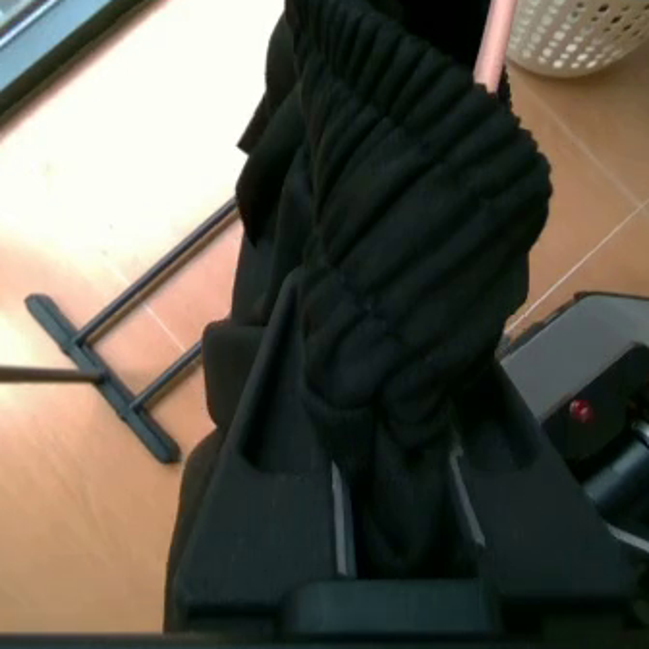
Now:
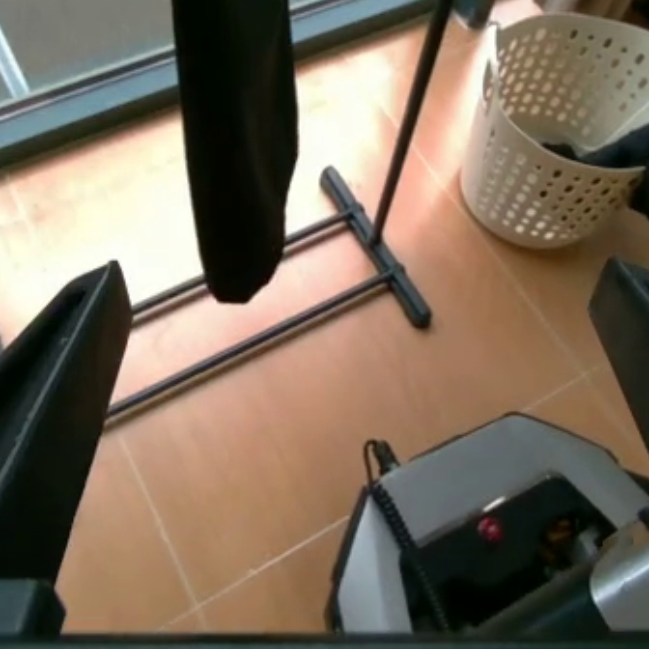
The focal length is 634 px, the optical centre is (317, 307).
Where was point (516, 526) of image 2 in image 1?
[606, 401]
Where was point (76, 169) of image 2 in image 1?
[68, 106]
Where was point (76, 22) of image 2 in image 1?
out of view
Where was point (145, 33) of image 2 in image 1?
out of view
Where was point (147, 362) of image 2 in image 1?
[206, 296]
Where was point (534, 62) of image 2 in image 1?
out of view
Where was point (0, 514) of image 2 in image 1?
on the gripper
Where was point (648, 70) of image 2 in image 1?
out of view
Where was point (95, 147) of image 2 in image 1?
[79, 75]
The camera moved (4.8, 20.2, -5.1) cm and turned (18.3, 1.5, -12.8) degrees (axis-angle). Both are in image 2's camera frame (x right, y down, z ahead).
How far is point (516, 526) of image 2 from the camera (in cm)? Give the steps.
In image 1: (606, 401)
Lens distortion: small
Without the rotation = (606, 401) rotated by (-18.3, -1.5, 12.8) degrees = (565, 693)
Parallax in y = 693 - 526 = 167 px
Pixels from centre = 693 - 307 = 386 px
Depth = (focal length · move down - pixels from centre · move ahead) / parallax = (634 · 20.2 - 386 · (-5.1)) / 167 = (12806.8 - (-1968.6)) / 167 = 14775.4 / 167 = 88.5 cm
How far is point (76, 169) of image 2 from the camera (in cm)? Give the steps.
In image 1: (68, 106)
Lens distortion: small
Without the rotation = (68, 106) rotated by (-18.3, -1.5, 12.8) degrees = (91, 264)
Parallax in y = 264 - 169 = 95 px
Pixels from centre = 264 - 307 = -43 px
Depth = (focal length · move down - pixels from centre · move ahead) / parallax = (634 · 20.2 - (-43) · (-5.1)) / 95 = (12806.8 - 219.3) / 95 = 12587.5 / 95 = 132.5 cm
